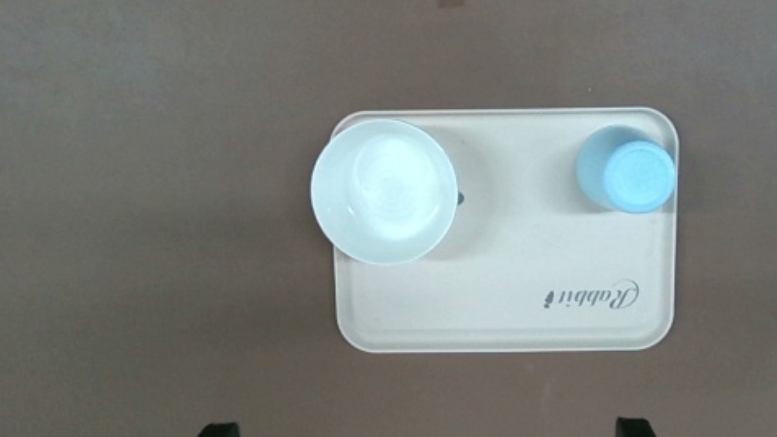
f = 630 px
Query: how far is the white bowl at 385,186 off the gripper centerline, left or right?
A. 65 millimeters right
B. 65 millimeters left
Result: B.
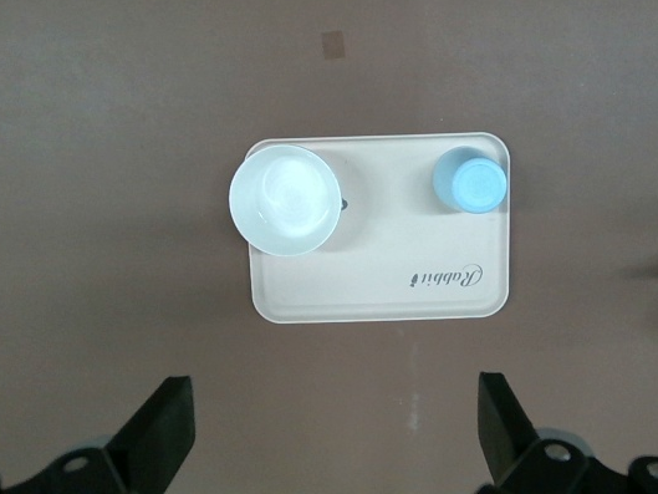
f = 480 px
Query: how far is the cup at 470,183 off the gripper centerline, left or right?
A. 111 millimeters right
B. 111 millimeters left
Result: A.
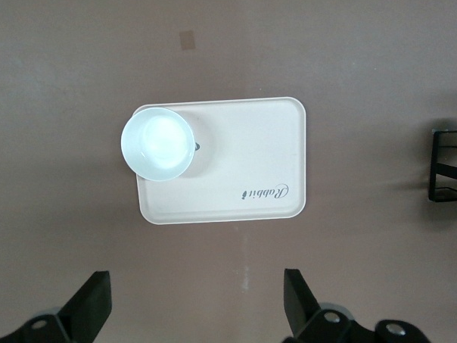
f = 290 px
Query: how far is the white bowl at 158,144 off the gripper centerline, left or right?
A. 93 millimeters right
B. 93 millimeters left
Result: B.
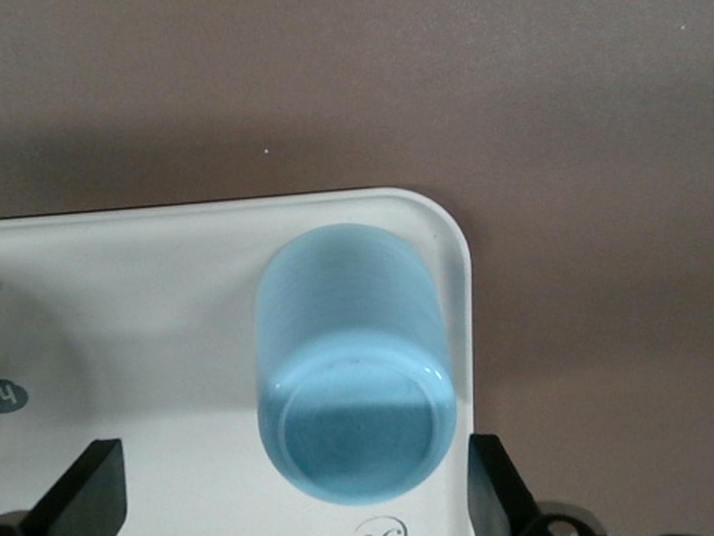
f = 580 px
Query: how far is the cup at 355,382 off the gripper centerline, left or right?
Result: 16 millimeters right
